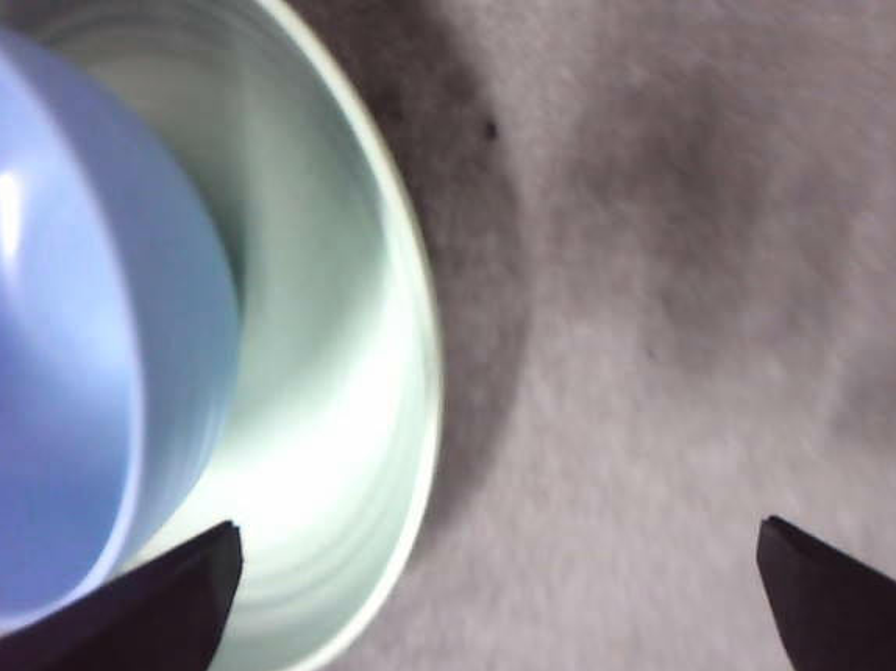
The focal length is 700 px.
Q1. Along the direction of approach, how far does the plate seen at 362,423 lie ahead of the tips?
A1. 7 cm

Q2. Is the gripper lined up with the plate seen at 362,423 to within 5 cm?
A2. yes

